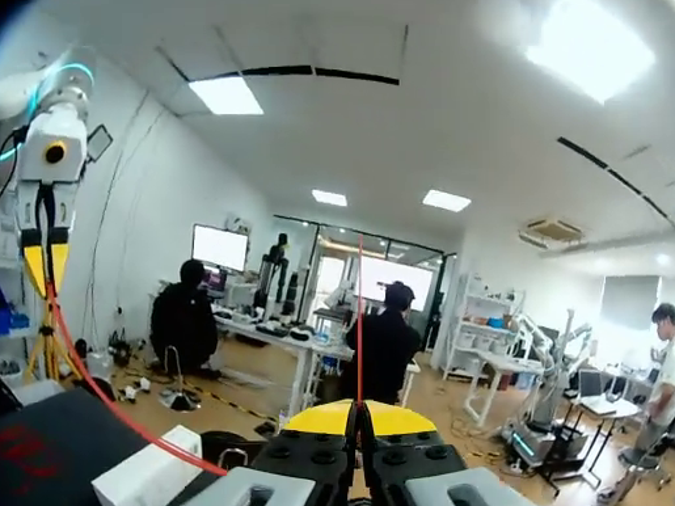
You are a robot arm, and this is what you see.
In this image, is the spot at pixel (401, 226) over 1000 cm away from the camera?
no
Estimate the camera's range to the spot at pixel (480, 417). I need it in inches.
89.5 in
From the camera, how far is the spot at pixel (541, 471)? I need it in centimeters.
126.8 cm
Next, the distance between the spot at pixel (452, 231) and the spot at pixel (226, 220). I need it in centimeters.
402.0 cm
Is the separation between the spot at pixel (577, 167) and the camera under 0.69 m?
no
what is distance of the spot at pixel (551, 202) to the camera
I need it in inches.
94.8 in
